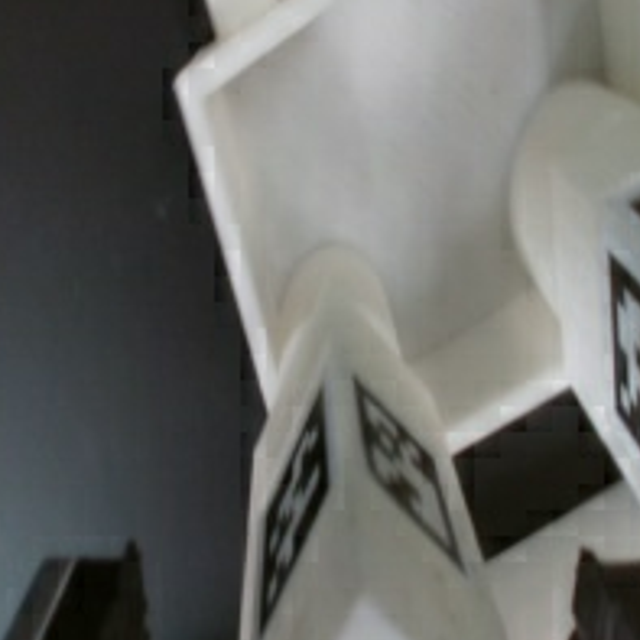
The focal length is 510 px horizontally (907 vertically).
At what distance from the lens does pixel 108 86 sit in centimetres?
13.3

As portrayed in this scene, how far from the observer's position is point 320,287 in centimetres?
12.9

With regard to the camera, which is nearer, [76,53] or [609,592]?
[609,592]

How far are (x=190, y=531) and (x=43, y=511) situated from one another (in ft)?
0.145

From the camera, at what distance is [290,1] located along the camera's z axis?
0.107 meters

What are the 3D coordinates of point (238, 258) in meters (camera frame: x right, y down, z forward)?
(-0.018, -0.008, 0.116)

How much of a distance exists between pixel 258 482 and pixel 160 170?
5.8 cm

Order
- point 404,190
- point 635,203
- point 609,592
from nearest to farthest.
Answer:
point 609,592, point 635,203, point 404,190

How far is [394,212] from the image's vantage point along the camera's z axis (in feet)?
0.466

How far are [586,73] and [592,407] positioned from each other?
0.176ft

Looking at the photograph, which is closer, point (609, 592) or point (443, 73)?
point (609, 592)

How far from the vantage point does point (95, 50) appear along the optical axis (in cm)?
13.1

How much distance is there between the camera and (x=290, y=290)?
5.60 inches

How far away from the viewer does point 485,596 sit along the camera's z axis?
0.276 ft

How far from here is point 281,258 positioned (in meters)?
0.143

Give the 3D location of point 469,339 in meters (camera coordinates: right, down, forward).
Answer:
(0.043, 0.003, 0.148)

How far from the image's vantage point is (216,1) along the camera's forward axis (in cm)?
11.6

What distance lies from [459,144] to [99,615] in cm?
10.8

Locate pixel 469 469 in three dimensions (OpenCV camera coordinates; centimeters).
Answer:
(4.8, 2.7, 16.3)

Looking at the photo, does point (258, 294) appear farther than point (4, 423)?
No

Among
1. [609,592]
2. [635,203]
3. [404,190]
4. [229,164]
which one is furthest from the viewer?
[404,190]
